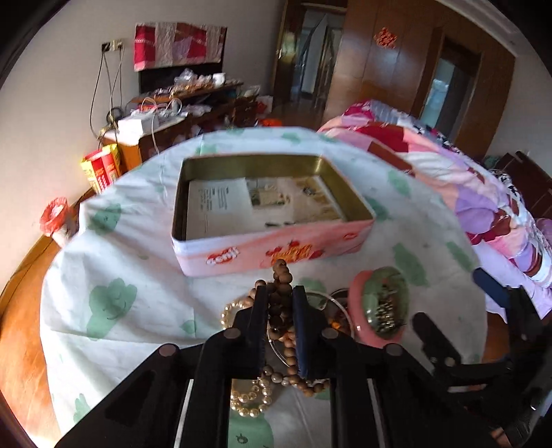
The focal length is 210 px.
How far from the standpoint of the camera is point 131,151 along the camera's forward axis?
2.985ft

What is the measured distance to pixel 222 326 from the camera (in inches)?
6.09

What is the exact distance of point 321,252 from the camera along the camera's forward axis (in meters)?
0.208

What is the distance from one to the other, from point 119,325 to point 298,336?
0.145 m

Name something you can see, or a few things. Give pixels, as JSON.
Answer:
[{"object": "brown wooden bead strand", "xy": [281, 276]}, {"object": "red-wrapped bin", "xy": [55, 217]}, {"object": "open pink tin", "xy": [273, 255]}, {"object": "pearl bracelet", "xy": [250, 401]}]

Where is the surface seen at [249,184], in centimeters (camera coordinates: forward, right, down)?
(28.7, -3.9, -7.3)

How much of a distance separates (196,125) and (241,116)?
0.581 m

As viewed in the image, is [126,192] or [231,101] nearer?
[126,192]

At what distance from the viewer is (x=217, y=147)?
1.132 ft

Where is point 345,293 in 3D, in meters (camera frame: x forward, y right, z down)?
(0.183, 0.061, 0.051)

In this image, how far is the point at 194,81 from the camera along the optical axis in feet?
3.538

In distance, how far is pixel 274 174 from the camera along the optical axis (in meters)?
0.303

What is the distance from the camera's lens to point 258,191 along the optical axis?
28.0 cm

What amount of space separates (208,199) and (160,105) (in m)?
1.251

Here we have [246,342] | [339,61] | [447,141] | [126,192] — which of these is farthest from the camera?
[339,61]

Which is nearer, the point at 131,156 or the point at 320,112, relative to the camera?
the point at 131,156

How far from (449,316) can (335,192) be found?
8.74 inches

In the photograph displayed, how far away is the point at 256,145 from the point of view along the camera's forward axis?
0.369m
